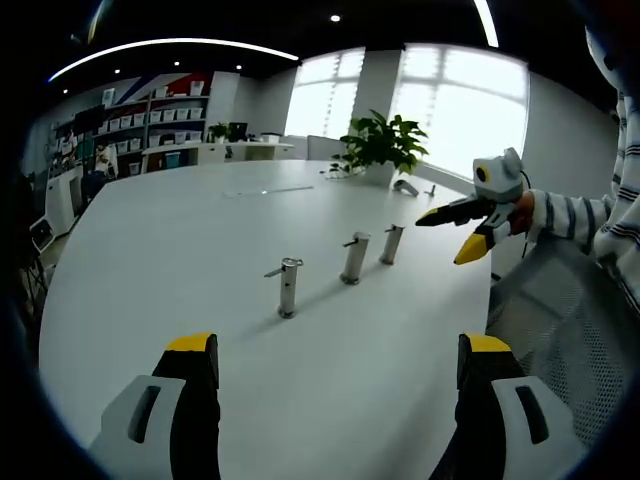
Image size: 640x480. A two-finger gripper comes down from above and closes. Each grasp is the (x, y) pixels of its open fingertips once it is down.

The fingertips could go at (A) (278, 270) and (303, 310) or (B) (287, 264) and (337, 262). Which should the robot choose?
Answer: A

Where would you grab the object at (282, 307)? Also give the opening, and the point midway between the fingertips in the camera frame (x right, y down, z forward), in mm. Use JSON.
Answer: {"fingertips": [[257, 297], [306, 283]], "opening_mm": 51, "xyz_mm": [-46, 40, 186]}

